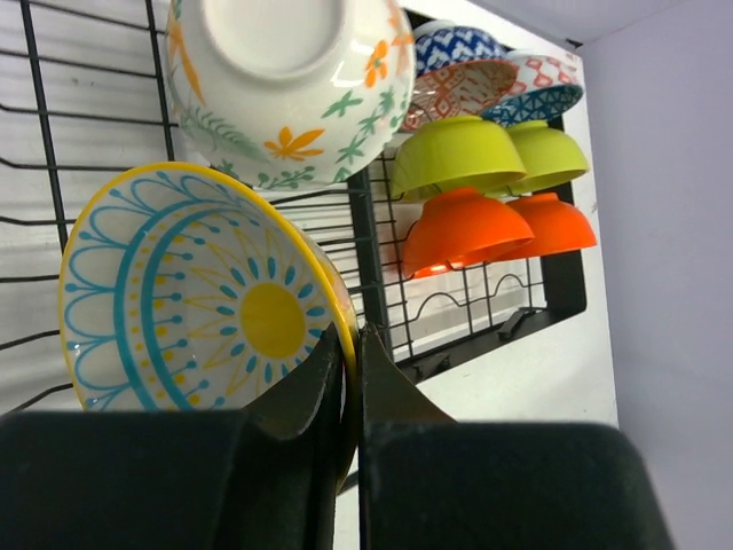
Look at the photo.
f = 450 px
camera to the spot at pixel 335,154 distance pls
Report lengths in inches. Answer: 7.7in
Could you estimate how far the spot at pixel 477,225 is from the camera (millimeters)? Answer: 336mm
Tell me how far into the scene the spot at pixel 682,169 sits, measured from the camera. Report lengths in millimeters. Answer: 672mm
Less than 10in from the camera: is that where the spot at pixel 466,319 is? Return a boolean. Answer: false
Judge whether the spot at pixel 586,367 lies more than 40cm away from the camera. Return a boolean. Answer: true
